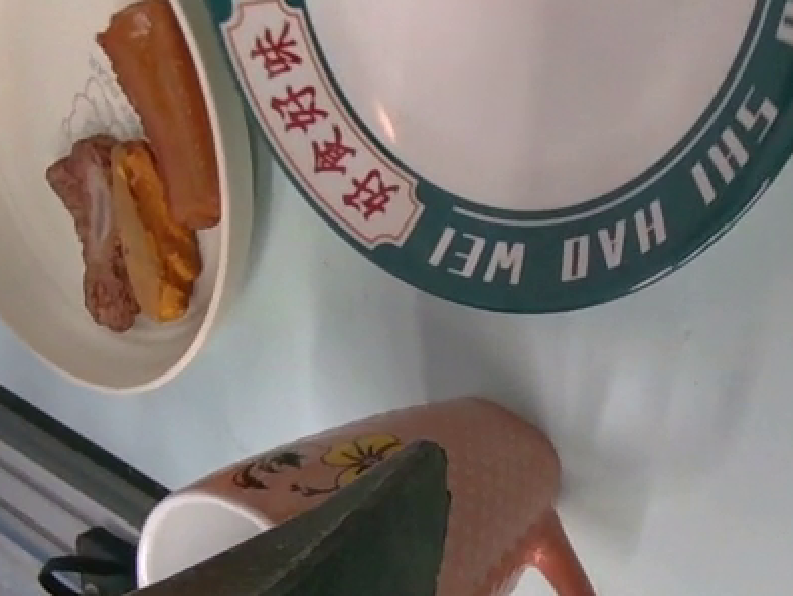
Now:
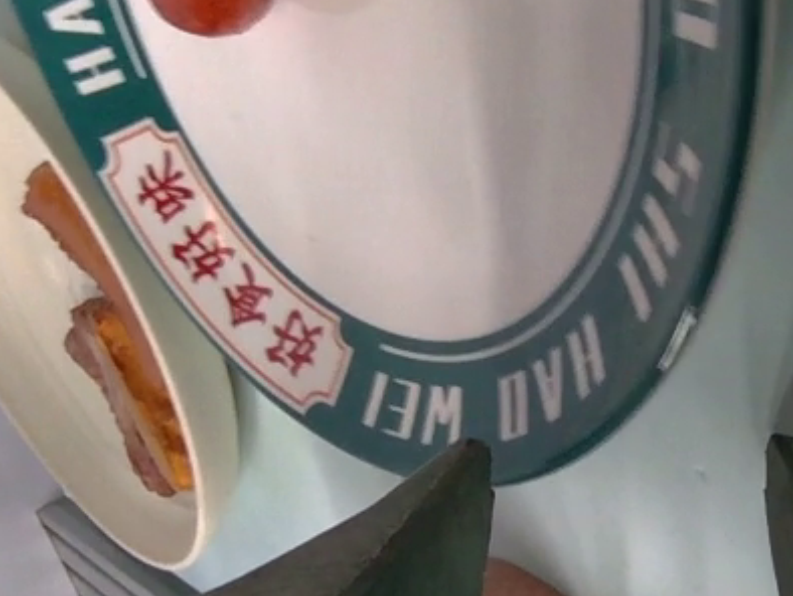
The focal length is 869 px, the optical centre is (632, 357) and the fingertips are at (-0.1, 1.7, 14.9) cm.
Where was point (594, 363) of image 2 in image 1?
[657, 231]
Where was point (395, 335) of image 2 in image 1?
[469, 201]
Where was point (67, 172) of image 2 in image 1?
[186, 16]
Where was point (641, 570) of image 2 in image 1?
[614, 406]
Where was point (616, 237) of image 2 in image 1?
[691, 151]
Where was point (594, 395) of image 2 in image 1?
[654, 251]
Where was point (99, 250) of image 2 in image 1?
[181, 87]
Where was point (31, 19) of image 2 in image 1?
out of view
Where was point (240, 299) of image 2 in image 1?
[326, 152]
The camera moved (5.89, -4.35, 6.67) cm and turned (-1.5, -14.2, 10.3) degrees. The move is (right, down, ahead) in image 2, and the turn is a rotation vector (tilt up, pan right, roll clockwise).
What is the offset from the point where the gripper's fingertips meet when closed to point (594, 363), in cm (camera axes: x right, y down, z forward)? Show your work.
In image 1: (657, 231)
Lens distortion: small
Corrected for the turn = (657, 231) rotated by (1.5, 14.2, -10.3) degrees = (852, 180)
Disparity in x = 852 − 594 = 258 px
Pixels from centre = 852 − 632 = 220 px
Depth = (focal length × move right − pixels from centre × move ahead) / disparity = (869 × 5.89 − 220 × 6.67) / 258 = (5118.41 − 1467.4) / 258 = 3651.01 / 258 = 14.2 cm
Right of the camera = (x − centre x) × depth / focal length = (594 − 632) × 14.2 / 869 = -0.6 cm
Down from the camera = (y − centre y) × depth / focal length = (363 − 357) × 14.2 / 869 = 0.1 cm
Offset = (right, down, depth) − fingertips = (-0.6, 0.1, 14.2) − (-0.1, 1.7, 14.9) = (-0.5, -1.6, -0.7) cm
Between the fingers? maybe
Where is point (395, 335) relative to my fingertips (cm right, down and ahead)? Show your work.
In image 1: (469, 201)
Lens distortion: small
Corrected for the turn = (469, 201) rotated by (1.5, 14.2, -10.3) degrees = (658, 193)
Disparity in x = 658 − 395 = 263 px
Pixels from centre = 658 − 632 = 26 px
Depth = (focal length × move right − pixels from centre × move ahead) / disparity = (869 × 5.89 − 26 × 6.67) / 263 = (5118.41 − 173.42) / 263 = 4944.99 / 263 = 18.8 cm
Right of the camera = (x − centre x) × depth / focal length = (395 − 632) × 18.8 / 869 = -5.1 cm
Down from the camera = (y − centre y) × depth / focal length = (335 − 357) × 18.8 / 869 = -0.5 cm
Offset = (right, down, depth) − fingertips = (-5.1, -0.5, 18.8) − (-0.1, 1.7, 14.9) = (-5.0, -2.2, 3.9) cm
Between the fingers? no
